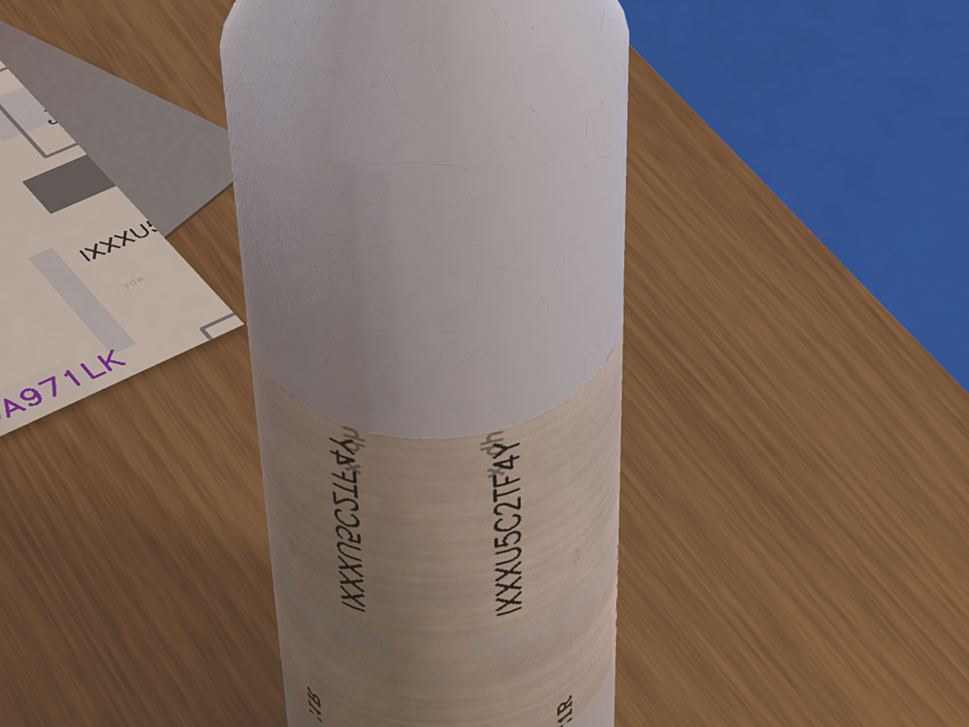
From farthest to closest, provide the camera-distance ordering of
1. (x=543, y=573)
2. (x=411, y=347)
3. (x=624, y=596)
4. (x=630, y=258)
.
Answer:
(x=630, y=258), (x=624, y=596), (x=543, y=573), (x=411, y=347)

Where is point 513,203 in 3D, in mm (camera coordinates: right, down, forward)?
(6, -33, 600)

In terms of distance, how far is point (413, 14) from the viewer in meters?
0.579

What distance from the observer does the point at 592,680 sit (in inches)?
28.74

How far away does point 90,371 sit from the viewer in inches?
34.67

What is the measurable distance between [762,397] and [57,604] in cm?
22.0

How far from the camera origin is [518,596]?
684 millimetres

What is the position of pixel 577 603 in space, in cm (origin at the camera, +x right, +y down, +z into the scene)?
(2.3, 5.8, 70.2)

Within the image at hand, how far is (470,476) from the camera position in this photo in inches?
25.62

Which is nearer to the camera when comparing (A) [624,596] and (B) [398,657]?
(B) [398,657]

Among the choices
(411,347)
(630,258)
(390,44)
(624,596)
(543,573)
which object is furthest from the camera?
(630,258)

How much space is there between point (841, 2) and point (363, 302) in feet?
5.760

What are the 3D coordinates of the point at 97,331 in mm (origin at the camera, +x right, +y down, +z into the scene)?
(-120, -10, 894)

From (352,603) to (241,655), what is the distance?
121 millimetres

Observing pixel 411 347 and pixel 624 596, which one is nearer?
pixel 411 347

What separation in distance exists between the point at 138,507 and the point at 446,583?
19.1 centimetres

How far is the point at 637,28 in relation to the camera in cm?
230.0

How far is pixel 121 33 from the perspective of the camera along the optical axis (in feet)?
3.303

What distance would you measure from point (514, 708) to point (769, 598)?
125 mm

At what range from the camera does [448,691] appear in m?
0.701

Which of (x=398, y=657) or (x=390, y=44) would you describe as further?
(x=398, y=657)

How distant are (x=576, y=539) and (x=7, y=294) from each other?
28.7 cm

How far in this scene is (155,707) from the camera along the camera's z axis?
0.787 meters
